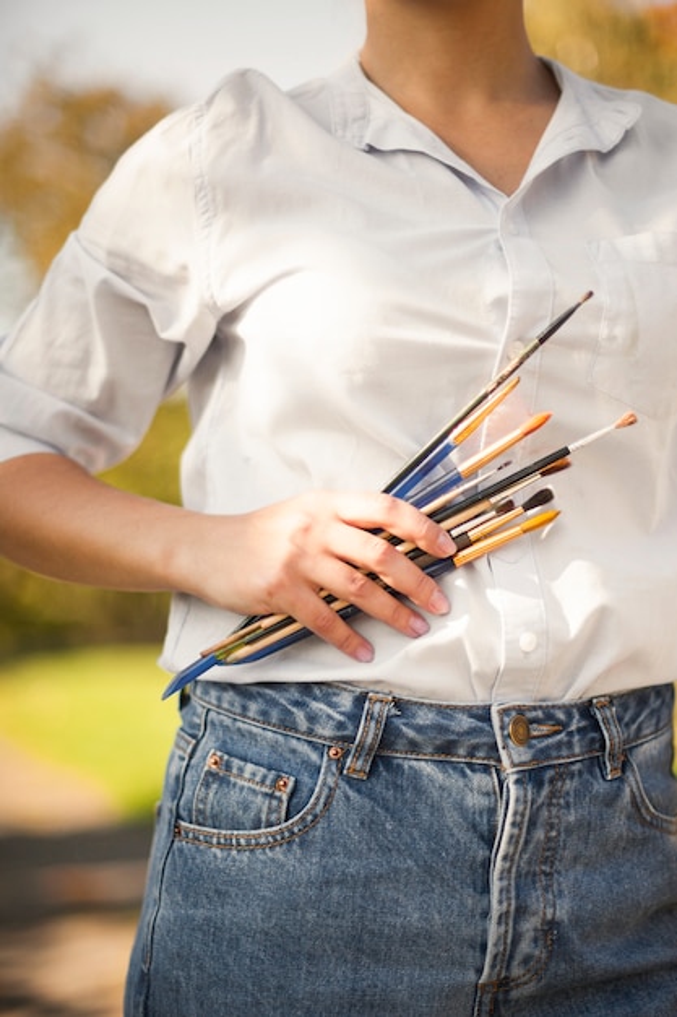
What is the depth value of the bundle of paintbrushes in cm? Number only.
114.4
Determine whether the paintbrush at column 348, row 608 is located at a distance greater than 300 cm from the camera.
no
Find the depth of the point at column 291, row 148. I need it in cm. Number only.
120.4
Quick check: how far is the paintbrush at column 348, row 608 from the belt loop at column 369, row 735 in cm? Number only.
8.1
